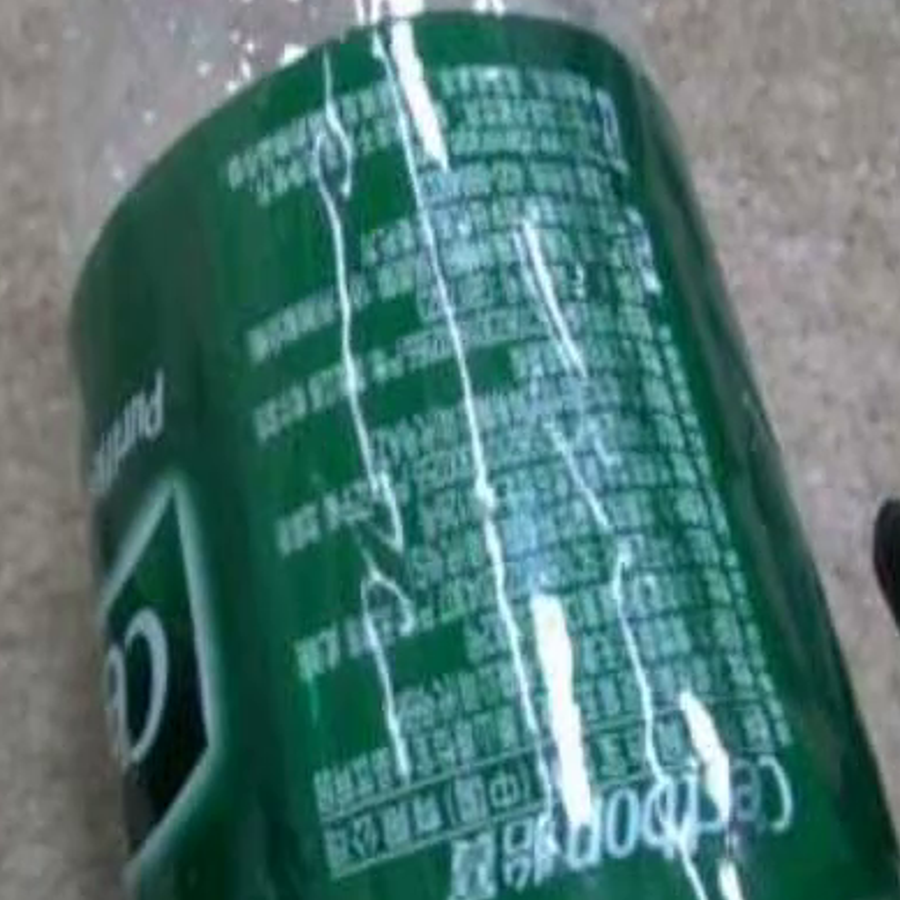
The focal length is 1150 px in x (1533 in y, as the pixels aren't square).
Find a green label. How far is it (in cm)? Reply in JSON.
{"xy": [482, 711], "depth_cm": 9.2}
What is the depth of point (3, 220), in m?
0.159
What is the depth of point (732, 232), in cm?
16.6
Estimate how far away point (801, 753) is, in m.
0.096
